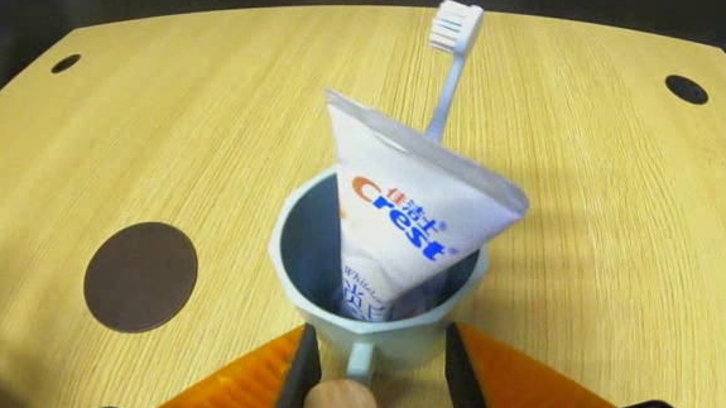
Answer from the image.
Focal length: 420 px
- What distance separates the spot at pixel x=676, y=13 from the camera? [cm] Just the number.
= 33.6
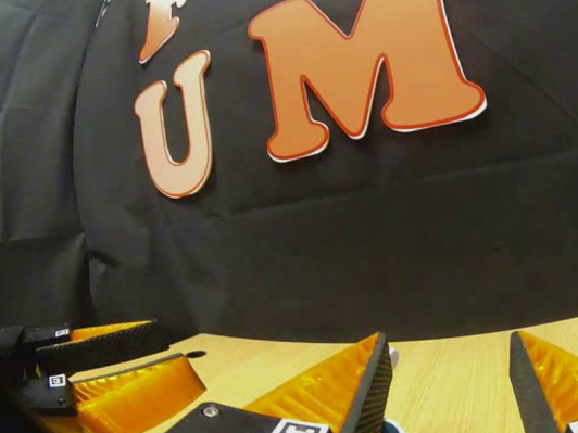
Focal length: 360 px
- What distance separates the spot at pixel x=576, y=85 from the camera? [cm] Just the number.
= 31.3
